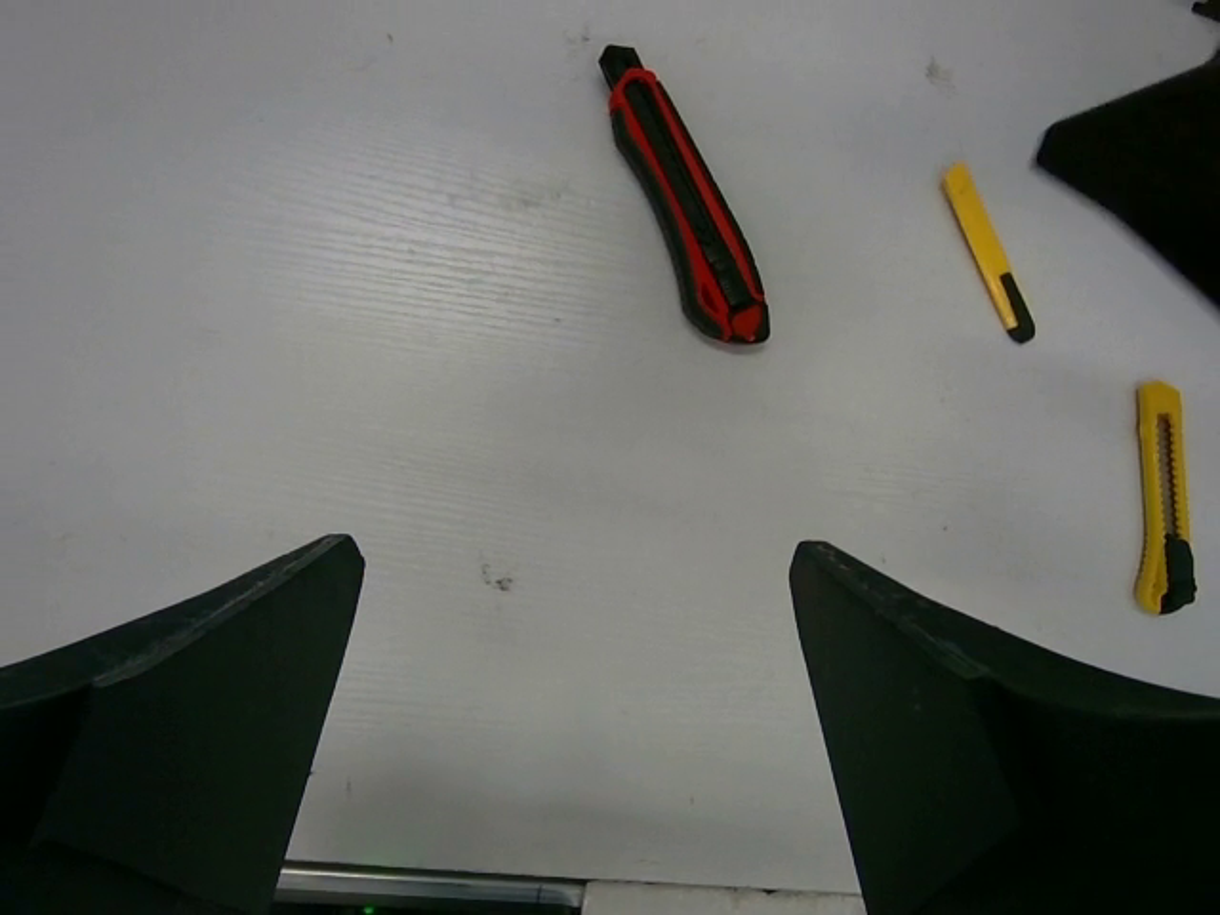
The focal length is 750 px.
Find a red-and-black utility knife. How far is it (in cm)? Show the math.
Position in the image: (713, 262)
Edge pixels: (622, 46), (742, 343)
Apparent size = √((742 - 622)² + (343 - 46)²) = 320 px
Actual size ≈ 15.6 cm
Depth = focal length × actual size / apparent size = 750 × 15.6 / 320 = 36.6 cm
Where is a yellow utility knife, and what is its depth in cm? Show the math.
Position in the image: (1167, 567)
Edge pixels: (1166, 386), (1166, 612)
Apparent size = 612 - 386 = 226 px
Actual size ≈ 12.4 cm
Depth = focal length × actual size / apparent size = 750 × 12.4 / 226 = 41.2 cm
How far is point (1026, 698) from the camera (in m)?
0.069
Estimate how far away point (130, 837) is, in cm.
7.9
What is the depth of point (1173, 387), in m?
0.406
